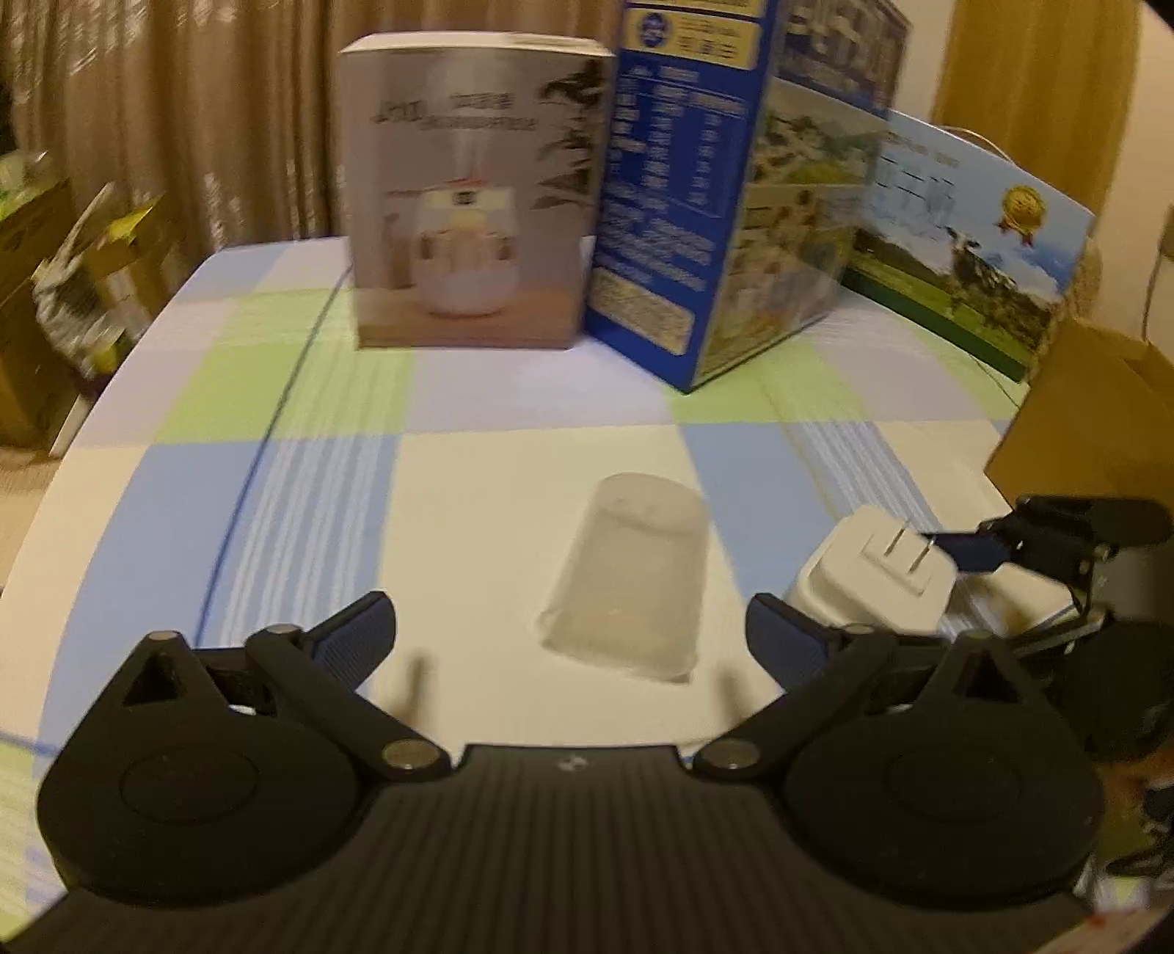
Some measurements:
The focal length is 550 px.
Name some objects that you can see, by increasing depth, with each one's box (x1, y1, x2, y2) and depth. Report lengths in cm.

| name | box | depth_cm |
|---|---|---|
| translucent plastic cup | [539, 473, 709, 681] | 21.0 |
| blue cardboard box | [585, 0, 908, 392] | 22.0 |
| milk carton box | [339, 32, 614, 347] | 24.5 |
| blue cardboard box | [844, 112, 1093, 380] | 40.0 |
| brown cardboard box | [83, 197, 190, 331] | 59.0 |

